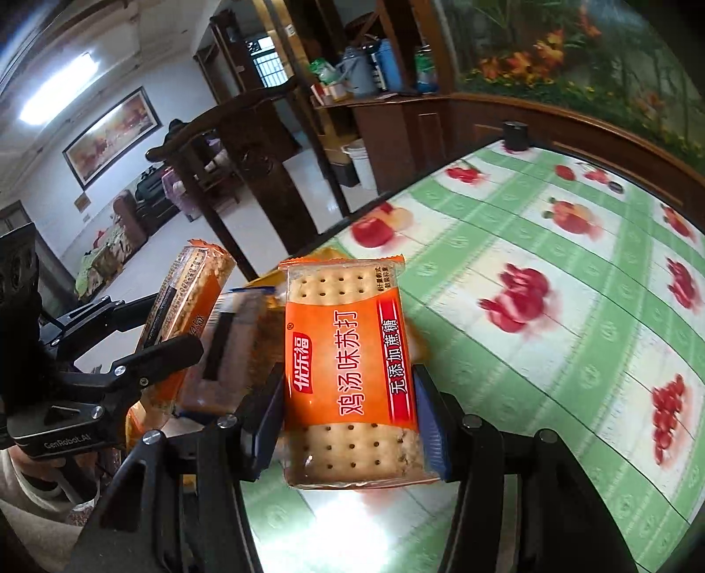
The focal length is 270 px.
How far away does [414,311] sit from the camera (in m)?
0.25

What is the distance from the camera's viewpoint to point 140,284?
7.715 feet

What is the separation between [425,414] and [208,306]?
0.402 ft

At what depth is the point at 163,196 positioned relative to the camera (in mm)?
3283

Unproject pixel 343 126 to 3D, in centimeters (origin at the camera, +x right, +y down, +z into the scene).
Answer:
(-4.5, -128.9, 175.1)

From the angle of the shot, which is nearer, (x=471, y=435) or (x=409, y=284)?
(x=471, y=435)

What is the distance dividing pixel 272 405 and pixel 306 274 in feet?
0.22

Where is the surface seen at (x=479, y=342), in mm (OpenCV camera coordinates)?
(111, 38, 210)

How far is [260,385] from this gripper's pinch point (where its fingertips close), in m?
0.08

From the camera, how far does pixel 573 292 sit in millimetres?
202

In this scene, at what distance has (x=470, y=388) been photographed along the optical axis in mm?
188

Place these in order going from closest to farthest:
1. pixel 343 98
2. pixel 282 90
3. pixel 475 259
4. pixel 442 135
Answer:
pixel 475 259
pixel 282 90
pixel 442 135
pixel 343 98

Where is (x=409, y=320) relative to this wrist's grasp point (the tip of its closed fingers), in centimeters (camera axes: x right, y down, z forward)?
(5.4, -1.6, 11.8)

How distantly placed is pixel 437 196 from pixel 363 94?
4.554 feet

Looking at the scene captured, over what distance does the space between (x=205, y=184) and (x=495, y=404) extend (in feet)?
9.94

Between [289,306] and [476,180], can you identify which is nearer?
[289,306]

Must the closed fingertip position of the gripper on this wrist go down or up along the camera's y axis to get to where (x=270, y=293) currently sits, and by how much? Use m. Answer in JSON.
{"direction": "up", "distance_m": 0.040}

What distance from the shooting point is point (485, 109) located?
89.0cm

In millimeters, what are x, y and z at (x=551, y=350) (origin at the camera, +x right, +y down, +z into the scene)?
(171, 44, 180)

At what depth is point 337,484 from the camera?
0.280 ft

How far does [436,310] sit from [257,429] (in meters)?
0.21

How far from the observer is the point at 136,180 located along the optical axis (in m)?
3.23

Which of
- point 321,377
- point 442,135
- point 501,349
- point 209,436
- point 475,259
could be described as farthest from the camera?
point 442,135

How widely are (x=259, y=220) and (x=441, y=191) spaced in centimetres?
209.8

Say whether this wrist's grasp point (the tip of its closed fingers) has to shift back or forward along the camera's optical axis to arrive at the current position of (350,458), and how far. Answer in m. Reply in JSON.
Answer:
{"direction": "back", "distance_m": 0.039}

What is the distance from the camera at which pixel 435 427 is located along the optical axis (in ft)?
0.25
